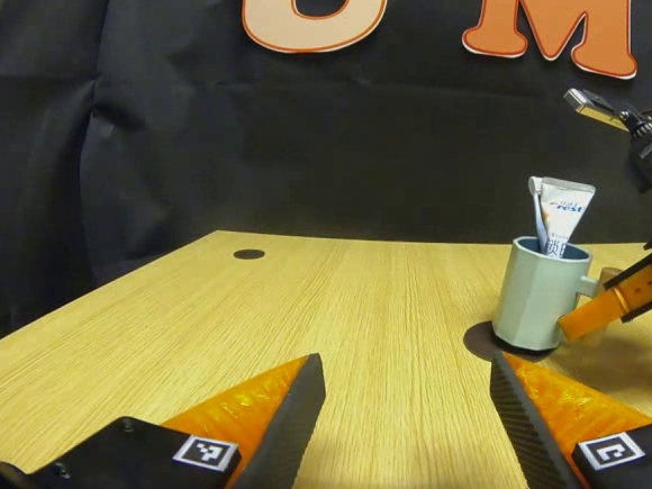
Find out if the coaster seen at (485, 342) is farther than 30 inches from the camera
no

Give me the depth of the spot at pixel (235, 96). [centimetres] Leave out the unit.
63.4

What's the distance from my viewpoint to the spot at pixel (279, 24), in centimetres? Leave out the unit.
54.9

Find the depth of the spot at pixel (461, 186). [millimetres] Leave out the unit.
640

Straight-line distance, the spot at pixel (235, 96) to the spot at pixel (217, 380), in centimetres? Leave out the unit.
57.2

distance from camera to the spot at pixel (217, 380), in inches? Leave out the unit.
11.8

